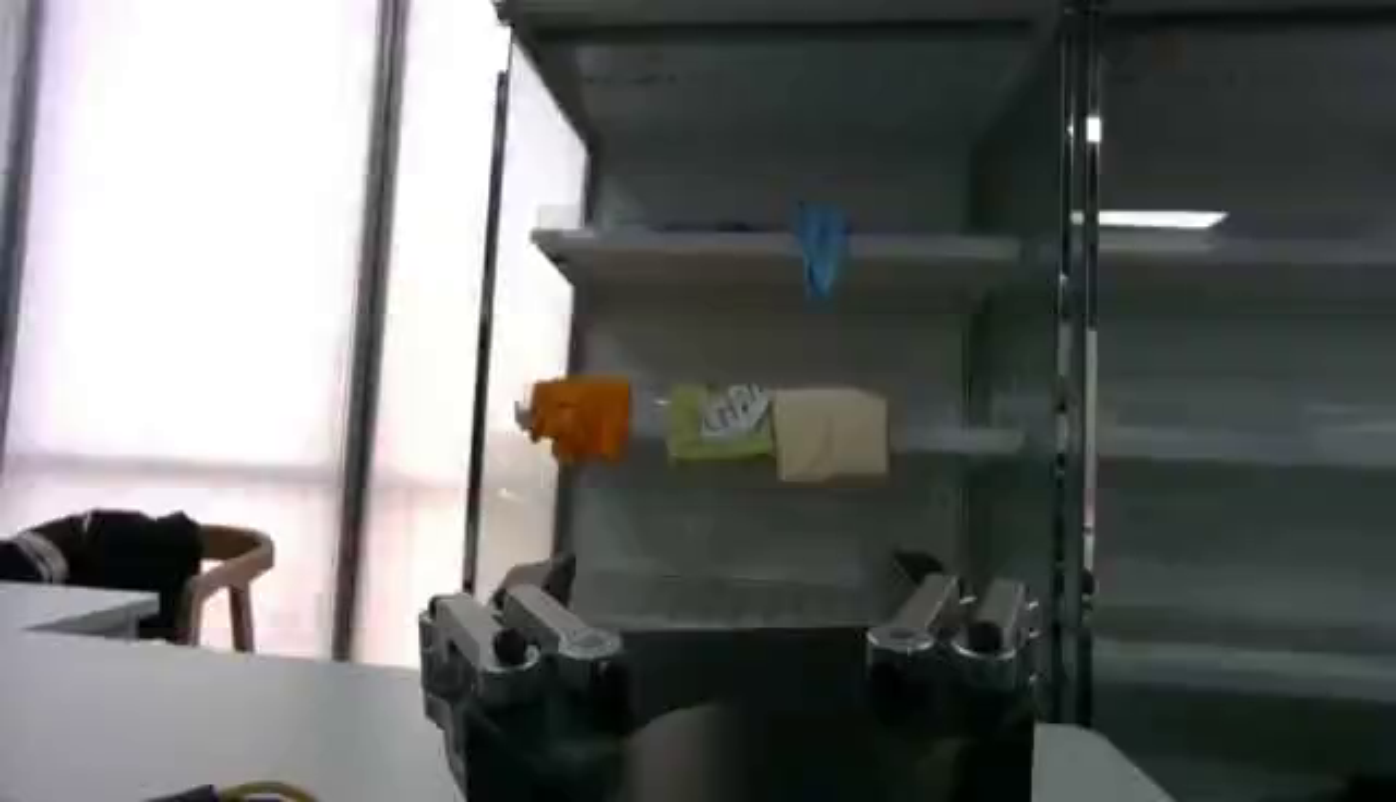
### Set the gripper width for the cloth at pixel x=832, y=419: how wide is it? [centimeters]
roughly 18.7 centimeters

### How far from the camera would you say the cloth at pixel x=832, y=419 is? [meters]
roughly 1.253 meters

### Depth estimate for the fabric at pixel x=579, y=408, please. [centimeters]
roughly 129.0 centimeters

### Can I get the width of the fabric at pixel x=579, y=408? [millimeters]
roughly 183 millimeters

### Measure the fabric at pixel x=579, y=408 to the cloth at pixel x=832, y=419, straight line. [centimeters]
roughly 44.6 centimeters

